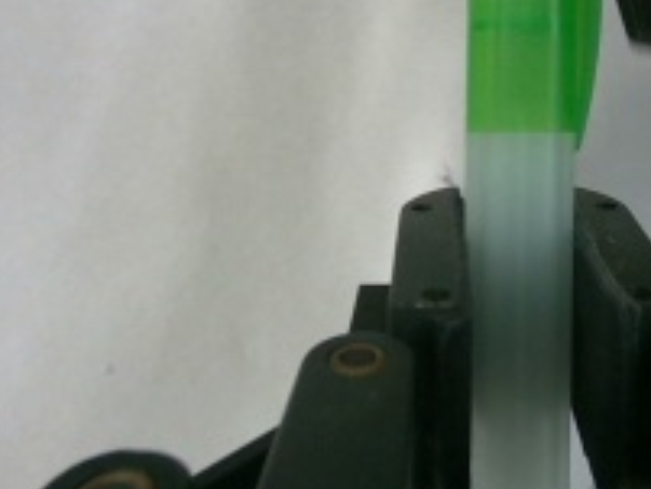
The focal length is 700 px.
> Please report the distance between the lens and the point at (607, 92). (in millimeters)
154
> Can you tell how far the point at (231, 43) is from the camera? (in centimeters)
15.4
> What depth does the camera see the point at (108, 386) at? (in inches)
5.9
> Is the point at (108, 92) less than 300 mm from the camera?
Yes
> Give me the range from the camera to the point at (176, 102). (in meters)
0.153
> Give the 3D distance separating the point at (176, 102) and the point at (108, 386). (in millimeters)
59
